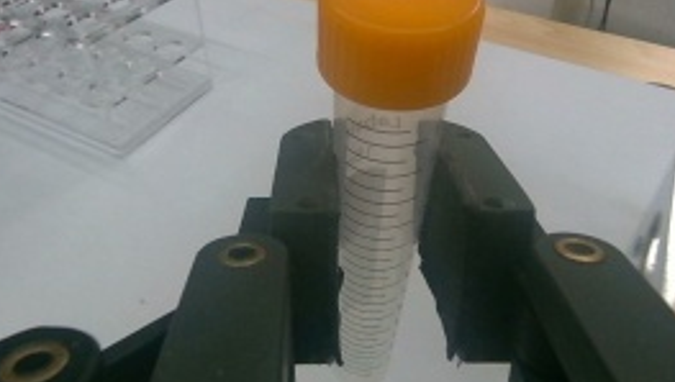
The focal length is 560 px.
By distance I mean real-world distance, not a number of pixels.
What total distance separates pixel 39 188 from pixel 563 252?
0.282 m

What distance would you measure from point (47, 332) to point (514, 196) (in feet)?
0.201

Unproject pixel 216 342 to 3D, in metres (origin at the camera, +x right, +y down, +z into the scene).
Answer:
(-0.012, 0.016, 0.058)

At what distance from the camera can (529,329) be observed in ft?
0.253

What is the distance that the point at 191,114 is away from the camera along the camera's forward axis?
0.334 metres

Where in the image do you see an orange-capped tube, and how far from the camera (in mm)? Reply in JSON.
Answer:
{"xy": [386, 162], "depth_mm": 78}

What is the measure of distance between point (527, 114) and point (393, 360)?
185 millimetres

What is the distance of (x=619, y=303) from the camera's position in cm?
6.3

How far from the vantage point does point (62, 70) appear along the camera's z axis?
0.287 metres

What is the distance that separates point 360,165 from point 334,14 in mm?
24

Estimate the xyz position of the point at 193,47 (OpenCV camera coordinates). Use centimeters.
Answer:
(-8.5, -8.6, 32.9)

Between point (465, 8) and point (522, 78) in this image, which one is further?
point (522, 78)

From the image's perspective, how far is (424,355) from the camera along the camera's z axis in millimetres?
220

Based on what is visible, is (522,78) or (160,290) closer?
(160,290)

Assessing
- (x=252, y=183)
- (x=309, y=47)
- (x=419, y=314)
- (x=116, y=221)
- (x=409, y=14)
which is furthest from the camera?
(x=309, y=47)

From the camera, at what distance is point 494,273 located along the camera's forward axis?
0.078 m

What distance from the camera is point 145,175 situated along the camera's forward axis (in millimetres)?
295

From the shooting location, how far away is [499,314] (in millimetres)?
81
